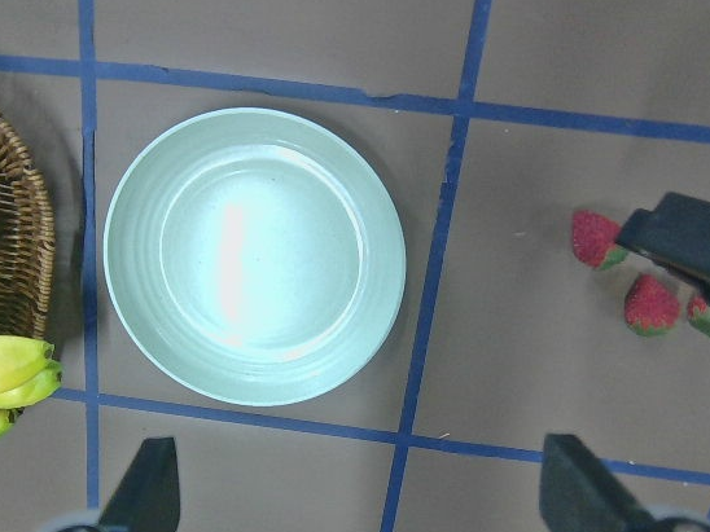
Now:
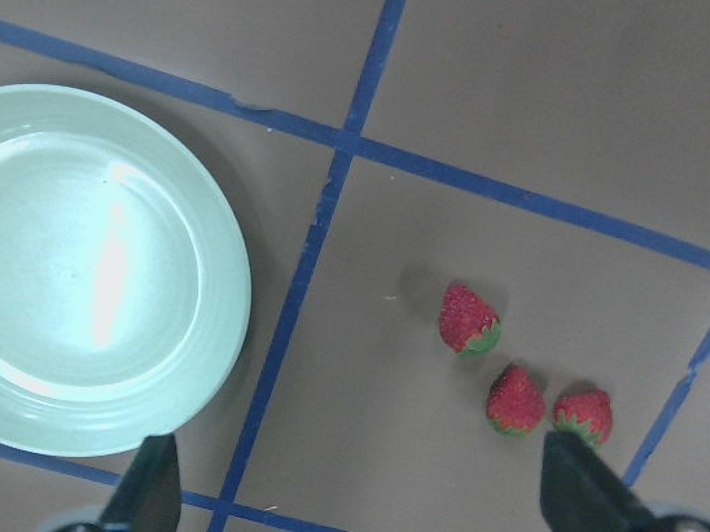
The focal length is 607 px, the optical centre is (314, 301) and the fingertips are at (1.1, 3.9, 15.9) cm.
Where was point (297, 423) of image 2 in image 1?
[456, 357]
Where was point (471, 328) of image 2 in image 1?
[607, 242]
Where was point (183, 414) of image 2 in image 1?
[359, 361]
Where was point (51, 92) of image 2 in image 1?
[225, 115]
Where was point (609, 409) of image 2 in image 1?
out of view
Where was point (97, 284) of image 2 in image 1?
[277, 263]
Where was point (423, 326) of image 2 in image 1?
[557, 251]
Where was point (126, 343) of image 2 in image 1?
[306, 308]
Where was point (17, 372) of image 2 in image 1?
[225, 345]
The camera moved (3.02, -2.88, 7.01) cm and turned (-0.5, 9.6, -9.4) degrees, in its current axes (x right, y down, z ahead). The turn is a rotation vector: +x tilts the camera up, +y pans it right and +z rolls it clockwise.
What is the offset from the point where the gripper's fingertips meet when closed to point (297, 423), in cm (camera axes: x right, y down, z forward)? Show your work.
Same point in image 1: (456, 357)
Lens distortion: small
Without the rotation = (456, 357) rotated by (0.5, -9.6, 9.4) degrees = (342, 364)
Shift in y = 364 − 423 = -59 px
Pixels from centre = 364 − 301 = 63 px
Depth = (focal length × move down − pixels from centre × move ahead) ÷ shift = (607 × (-2.88) − 63 × 7.01) ÷ (-59) = (-1748.16 − 441.63) ÷ (-59) = -2189.79 ÷ (-59) = 37.1 cm
Right of the camera = (x − centre x) × depth ÷ focal length = (297 − 314) × 37.1 ÷ 607 = -1.0 cm
Down from the camera = (y − centre y) × depth ÷ focal length = (423 − 301) × 37.1 ÷ 607 = 7.5 cm
From the fingertips = (right, down, depth) − fingertips = (-1.0, 7.5, 37.1) − (1.1, 3.9, 15.9) = (-2.1, 3.6, 21.2) cm
If I closed now, would that point be between the fingertips? no
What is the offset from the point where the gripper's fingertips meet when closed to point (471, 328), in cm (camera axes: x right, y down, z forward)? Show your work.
Same point in image 1: (607, 242)
Lens distortion: small
Without the rotation = (607, 242) rotated by (0.5, -9.6, 9.4) degrees = (496, 278)
Shift in y = 278 − 328 = -50 px
Pixels from centre = 278 − 301 = -23 px
Depth = (focal length × move down − pixels from centre × move ahead) ÷ shift = (607 × (-2.88) − (-23) × 7.01) ÷ (-50) = (-1748.16 − (-161.23)) ÷ (-50) = -1586.93 ÷ (-50) = 31.7 cm
Right of the camera = (x − centre x) × depth ÷ focal length = (471 − 314) × 31.7 ÷ 607 = 8.2 cm
Down from the camera = (y − centre y) × depth ÷ focal length = (328 − 301) × 31.7 ÷ 607 = 1.4 cm
From the fingertips = (right, down, depth) − fingertips = (8.2, 1.4, 31.7) − (1.1, 3.9, 15.9) = (7.1, -2.5, 15.8) cm
If I closed now, would that point be between the fingertips? no
